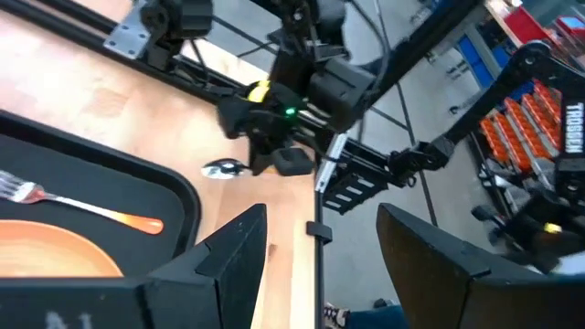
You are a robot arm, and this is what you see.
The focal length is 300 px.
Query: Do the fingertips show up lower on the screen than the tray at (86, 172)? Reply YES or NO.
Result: YES
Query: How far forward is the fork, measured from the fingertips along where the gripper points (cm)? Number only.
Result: 21.3
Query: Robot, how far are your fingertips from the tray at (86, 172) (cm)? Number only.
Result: 40.5
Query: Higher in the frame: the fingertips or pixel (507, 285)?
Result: the fingertips
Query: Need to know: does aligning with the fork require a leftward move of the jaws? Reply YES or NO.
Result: YES
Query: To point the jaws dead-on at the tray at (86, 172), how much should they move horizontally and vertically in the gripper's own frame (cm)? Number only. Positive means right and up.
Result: (-29.0, -8.4)
